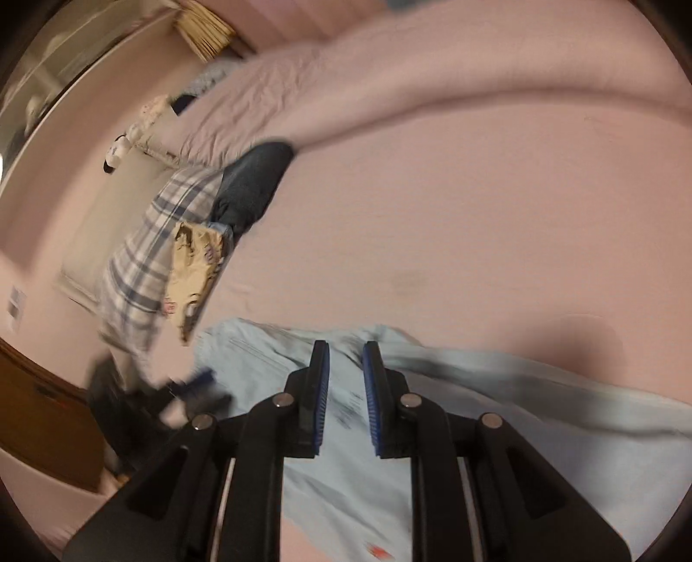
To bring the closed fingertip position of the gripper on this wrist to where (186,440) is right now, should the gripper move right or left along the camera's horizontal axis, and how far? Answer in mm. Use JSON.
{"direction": "left", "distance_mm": 48}

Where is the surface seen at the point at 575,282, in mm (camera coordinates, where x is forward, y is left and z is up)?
(158, -184, -1)

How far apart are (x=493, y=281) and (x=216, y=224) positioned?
498 mm

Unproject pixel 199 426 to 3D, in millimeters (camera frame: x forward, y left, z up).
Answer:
(62, 46, -44)

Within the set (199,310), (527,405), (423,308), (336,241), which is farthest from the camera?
(199,310)

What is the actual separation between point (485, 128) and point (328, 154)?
295mm

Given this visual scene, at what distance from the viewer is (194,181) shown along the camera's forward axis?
26.18 inches

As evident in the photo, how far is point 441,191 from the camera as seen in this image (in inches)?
10.97

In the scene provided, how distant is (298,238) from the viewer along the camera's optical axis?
1.246 feet

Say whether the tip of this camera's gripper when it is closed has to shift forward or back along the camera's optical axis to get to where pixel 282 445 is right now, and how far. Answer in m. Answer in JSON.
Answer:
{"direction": "back", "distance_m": 0.067}

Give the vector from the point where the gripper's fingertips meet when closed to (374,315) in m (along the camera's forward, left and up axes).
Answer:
(0.126, -0.022, 0.003)

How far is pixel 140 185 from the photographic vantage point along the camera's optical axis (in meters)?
0.82

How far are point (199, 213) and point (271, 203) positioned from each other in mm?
303

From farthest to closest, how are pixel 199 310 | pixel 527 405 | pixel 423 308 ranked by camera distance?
pixel 199 310 > pixel 423 308 > pixel 527 405

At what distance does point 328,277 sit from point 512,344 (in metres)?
0.21

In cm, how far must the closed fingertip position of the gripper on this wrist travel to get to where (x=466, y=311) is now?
12.4

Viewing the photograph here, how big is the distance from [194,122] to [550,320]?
1.07m

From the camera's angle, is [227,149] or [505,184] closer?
[505,184]

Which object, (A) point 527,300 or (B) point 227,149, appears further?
(B) point 227,149

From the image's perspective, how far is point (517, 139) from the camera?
24.8 centimetres

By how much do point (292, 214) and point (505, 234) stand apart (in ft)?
1.08

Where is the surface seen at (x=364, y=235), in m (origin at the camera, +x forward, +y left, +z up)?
(0.309, -0.017, 0.054)

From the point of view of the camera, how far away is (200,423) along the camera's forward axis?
0.206 feet

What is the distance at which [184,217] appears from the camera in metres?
0.61

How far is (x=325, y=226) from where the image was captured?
0.36m

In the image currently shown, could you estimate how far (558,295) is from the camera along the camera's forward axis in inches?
6.46

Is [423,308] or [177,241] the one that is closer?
[423,308]
